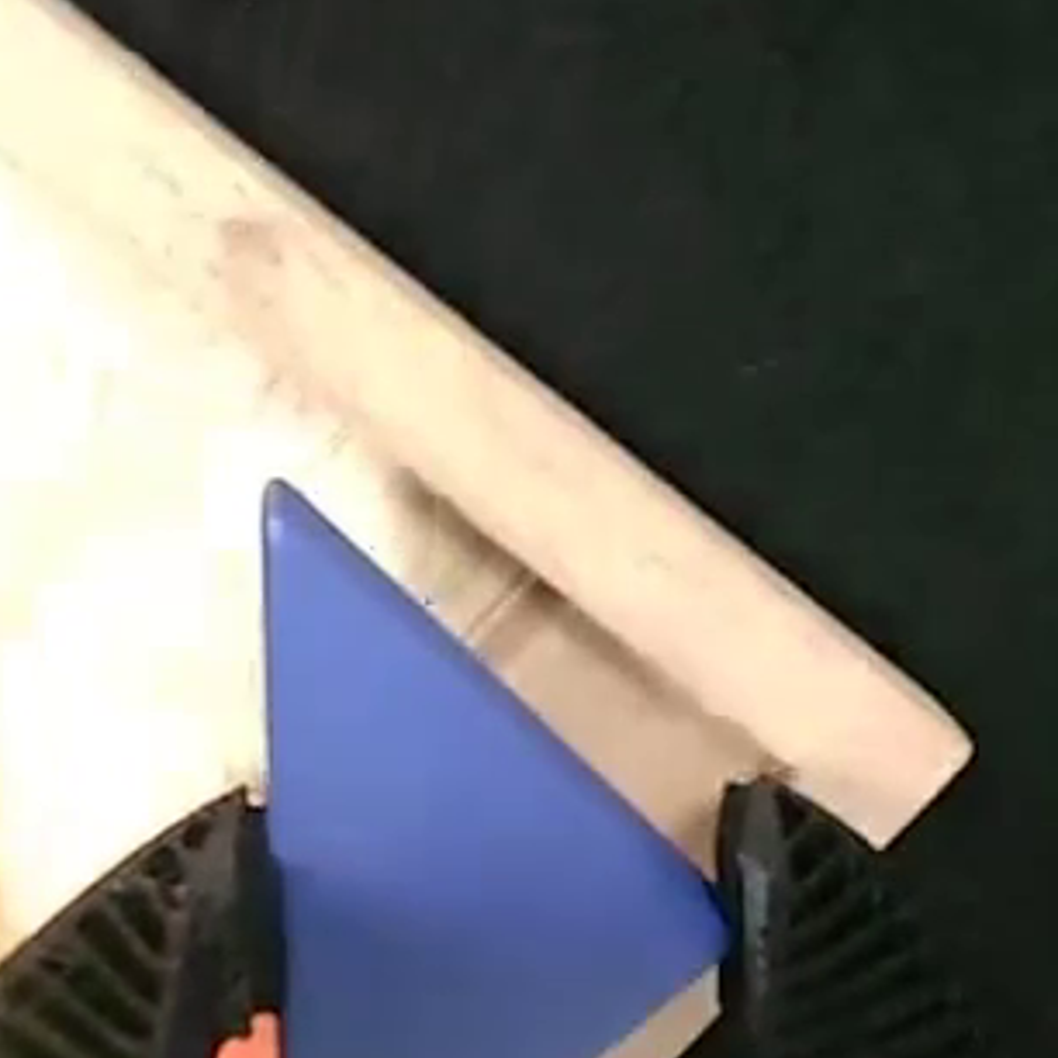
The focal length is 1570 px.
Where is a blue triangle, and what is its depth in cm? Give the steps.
Pixel: (492, 921)
Opposite edges: (284, 888), (691, 869)
Size in the image = √((691 - 284)² + (888 - 869)²) = 407 px
Actual size ≈ 3.2 cm
Distance from the camera = focal length × actual size / size in the image = 1570 × 3.2 / 407 = 12.3 cm
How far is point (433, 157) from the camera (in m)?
0.115
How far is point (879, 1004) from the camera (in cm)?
10.2
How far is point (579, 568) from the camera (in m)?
0.121
